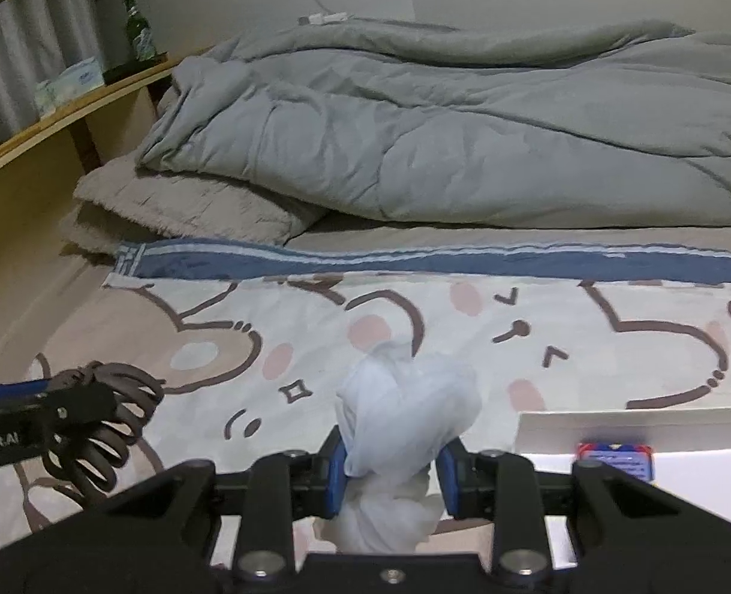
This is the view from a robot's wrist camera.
The camera sees the spot at pixel [684, 182] at a depth of 500 millimetres.
Comparing the spot at pixel [380, 534] with the white tray at [717, 466], the object at greater depth is the white tray at [717, 466].
In the comparison between the spot at pixel [258, 403] and the spot at pixel [449, 446], the closer to the camera is the spot at pixel [449, 446].
Between the spot at pixel [663, 250] and the spot at pixel [140, 151], the nearer to the camera turns out to be the spot at pixel [663, 250].
By my estimate, the spot at pixel [499, 475] is 85 millimetres from the camera.
